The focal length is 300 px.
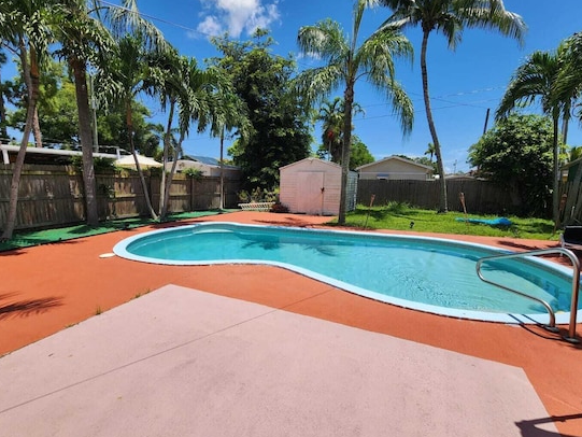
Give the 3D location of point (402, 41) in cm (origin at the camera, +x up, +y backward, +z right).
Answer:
(587, -1013, 371)

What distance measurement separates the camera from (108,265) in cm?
583

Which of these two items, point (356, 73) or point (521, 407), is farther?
point (356, 73)

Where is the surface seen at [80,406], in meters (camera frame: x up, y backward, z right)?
(-1.40, -2.12, -1.57)

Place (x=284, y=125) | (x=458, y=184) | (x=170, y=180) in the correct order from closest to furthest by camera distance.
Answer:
(x=170, y=180) < (x=458, y=184) < (x=284, y=125)

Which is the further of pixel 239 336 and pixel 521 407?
pixel 239 336

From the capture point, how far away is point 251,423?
2005mm

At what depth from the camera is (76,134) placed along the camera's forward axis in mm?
27363

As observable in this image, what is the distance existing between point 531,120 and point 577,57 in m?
8.48

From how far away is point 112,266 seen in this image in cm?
575

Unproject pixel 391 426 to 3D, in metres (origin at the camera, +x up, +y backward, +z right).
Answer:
(-1.45, -2.02, 0.69)

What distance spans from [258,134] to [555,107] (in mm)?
15344

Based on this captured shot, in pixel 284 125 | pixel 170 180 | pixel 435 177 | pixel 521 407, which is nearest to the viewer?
pixel 521 407

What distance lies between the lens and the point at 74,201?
10.3 metres

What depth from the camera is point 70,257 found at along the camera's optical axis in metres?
6.36

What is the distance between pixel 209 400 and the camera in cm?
220

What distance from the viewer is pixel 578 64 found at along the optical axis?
25.2 ft

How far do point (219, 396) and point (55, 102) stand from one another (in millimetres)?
29815

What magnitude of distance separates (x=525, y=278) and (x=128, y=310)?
8020 mm

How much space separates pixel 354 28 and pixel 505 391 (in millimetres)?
11197

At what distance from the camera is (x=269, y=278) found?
17.3 ft

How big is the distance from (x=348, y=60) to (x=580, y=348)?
10.3 meters

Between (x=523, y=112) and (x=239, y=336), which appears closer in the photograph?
(x=239, y=336)
